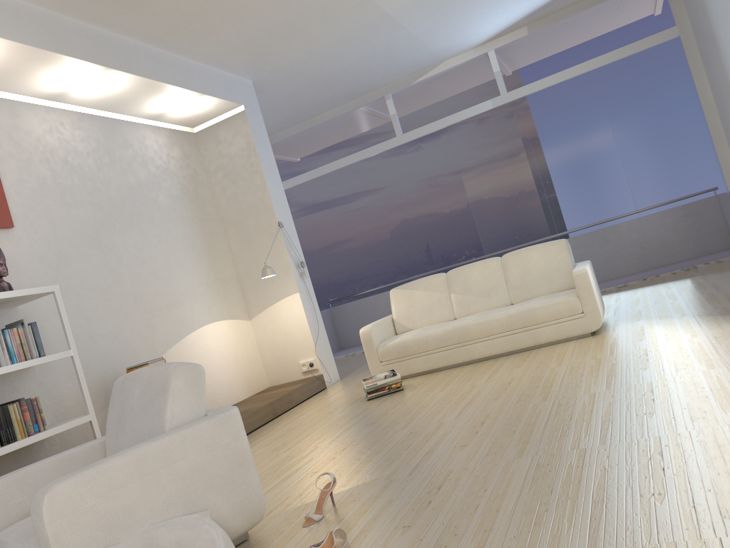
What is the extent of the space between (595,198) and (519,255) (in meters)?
2.63

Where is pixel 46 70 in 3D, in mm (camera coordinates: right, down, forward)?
(-2464, -1570, 4893)

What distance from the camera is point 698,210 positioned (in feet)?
25.1

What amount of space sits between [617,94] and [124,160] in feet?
19.3

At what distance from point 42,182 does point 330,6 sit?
304cm

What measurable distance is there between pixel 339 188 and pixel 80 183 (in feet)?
28.4

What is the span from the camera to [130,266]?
5734 mm

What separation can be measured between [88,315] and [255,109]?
10.3 feet

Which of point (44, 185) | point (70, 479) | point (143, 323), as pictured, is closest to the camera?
point (70, 479)

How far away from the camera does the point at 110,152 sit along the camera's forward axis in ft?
19.4

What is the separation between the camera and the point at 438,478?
113 inches

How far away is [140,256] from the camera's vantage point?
19.3 ft

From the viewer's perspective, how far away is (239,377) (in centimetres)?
671

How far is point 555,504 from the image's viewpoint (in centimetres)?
222

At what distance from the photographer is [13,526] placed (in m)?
2.66

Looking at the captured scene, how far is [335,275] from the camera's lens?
44.7ft

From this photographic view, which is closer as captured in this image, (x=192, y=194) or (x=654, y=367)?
(x=654, y=367)

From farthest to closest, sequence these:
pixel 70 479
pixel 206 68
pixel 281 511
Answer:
pixel 206 68, pixel 281 511, pixel 70 479

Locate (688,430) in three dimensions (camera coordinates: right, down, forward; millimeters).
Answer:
(1297, 628, 2537)

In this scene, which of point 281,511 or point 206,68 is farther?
point 206,68

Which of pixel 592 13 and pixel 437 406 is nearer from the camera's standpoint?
pixel 437 406

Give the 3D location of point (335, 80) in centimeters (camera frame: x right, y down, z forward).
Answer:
(-38, -248, 809)

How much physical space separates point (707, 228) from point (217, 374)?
19.6ft
